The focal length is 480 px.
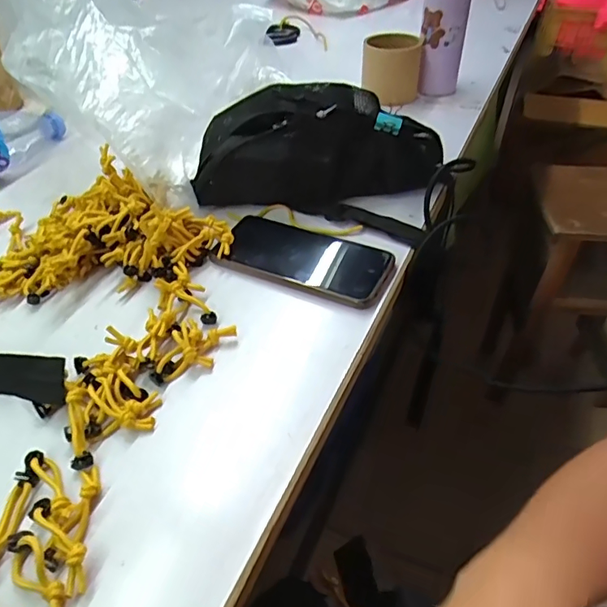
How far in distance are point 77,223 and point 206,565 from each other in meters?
0.321

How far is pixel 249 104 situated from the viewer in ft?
1.646

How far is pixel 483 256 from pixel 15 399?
1.274m

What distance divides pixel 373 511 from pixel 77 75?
108.7 centimetres

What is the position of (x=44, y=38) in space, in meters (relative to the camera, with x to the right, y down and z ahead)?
(-0.257, -0.263, 0.480)

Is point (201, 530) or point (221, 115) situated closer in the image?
point (201, 530)

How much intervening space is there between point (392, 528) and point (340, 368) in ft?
3.182

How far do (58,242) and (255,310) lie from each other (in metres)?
0.184

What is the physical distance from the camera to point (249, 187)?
52.0cm

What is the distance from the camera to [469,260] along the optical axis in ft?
4.546

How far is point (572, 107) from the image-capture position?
1.501m

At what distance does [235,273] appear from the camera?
1.460 feet

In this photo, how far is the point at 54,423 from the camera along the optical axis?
0.331 meters

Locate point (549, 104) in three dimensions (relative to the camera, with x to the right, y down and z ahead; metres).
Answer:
(0.775, -0.627, 1.513)

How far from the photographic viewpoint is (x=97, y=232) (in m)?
0.443

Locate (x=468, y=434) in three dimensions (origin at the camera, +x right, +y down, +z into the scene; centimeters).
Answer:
(38.3, 30.4, 111.2)

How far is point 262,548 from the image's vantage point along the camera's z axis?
27.2 centimetres

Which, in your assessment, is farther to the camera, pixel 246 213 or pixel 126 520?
pixel 246 213

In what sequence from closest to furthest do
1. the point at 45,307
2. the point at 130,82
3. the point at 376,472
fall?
the point at 45,307 < the point at 130,82 < the point at 376,472

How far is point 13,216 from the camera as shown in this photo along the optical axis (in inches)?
19.76

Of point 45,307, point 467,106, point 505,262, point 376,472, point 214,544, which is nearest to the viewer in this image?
point 214,544

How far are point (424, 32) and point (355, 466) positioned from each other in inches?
36.09

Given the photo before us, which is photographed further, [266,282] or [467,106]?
[467,106]
